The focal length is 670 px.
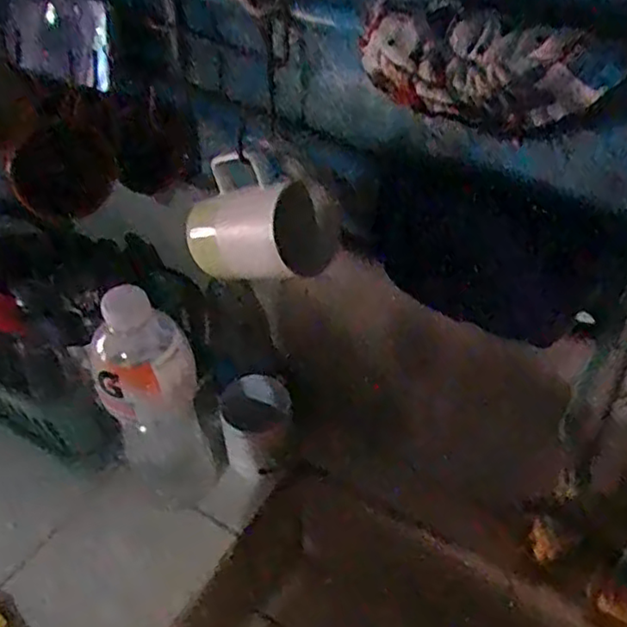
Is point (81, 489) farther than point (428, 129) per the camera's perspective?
Yes

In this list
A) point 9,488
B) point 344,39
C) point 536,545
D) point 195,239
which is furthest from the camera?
point 9,488

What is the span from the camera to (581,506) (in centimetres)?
64.6

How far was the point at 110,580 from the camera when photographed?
2.419ft

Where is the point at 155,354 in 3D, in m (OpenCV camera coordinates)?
(-0.147, 0.038, 0.620)

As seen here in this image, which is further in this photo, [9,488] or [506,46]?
[9,488]

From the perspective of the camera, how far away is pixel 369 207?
581 millimetres

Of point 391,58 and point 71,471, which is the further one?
point 71,471

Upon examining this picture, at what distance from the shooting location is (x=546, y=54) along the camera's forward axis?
0.38 m

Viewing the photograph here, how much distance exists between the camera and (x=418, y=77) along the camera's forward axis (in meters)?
0.40

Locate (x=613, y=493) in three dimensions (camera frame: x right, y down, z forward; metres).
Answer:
(0.281, 0.168, 0.625)

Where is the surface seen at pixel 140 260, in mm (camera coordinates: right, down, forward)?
(-209, -64, 809)

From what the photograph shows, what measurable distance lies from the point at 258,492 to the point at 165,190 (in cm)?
35.6

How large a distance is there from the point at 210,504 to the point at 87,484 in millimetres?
146

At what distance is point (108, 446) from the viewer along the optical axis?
79.1 centimetres

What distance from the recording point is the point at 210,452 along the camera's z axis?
769 millimetres

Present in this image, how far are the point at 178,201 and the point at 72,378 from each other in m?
0.24

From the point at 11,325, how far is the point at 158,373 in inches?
8.72

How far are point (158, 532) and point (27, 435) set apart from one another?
0.636ft

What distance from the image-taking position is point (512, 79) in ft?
1.24

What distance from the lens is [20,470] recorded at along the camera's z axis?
777mm

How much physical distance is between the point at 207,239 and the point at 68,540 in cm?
40.2

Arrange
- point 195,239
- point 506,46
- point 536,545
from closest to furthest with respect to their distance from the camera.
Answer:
point 506,46 → point 195,239 → point 536,545
